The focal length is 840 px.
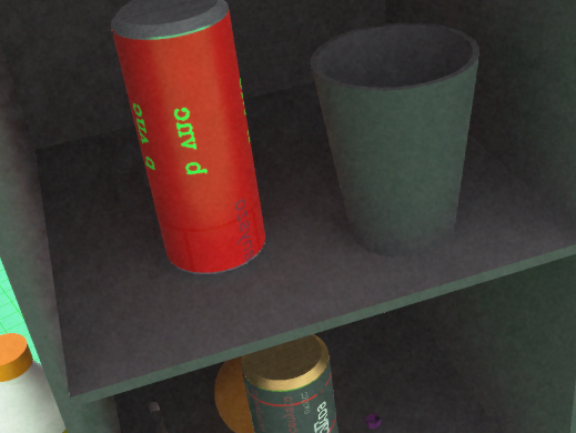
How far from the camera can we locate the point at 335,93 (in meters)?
0.376

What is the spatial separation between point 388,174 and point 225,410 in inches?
10.63

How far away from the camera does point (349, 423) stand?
2.039 ft

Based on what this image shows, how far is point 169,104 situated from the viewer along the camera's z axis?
373 millimetres

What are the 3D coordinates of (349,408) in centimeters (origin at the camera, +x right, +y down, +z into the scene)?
(4.7, 14.6, 63.5)

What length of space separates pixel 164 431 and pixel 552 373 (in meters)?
0.291

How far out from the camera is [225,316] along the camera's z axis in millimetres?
400

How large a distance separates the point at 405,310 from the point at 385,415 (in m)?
0.123

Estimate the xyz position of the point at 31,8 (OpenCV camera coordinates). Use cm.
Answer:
(-16.0, -13.0, 52.8)

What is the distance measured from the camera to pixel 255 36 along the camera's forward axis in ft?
1.908

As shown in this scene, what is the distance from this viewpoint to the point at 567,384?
480 mm

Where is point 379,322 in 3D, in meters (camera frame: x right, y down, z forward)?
(0.078, 0.091, 0.713)

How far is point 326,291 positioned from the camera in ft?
1.336

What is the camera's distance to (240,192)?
0.408 m

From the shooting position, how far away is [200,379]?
68.0 cm
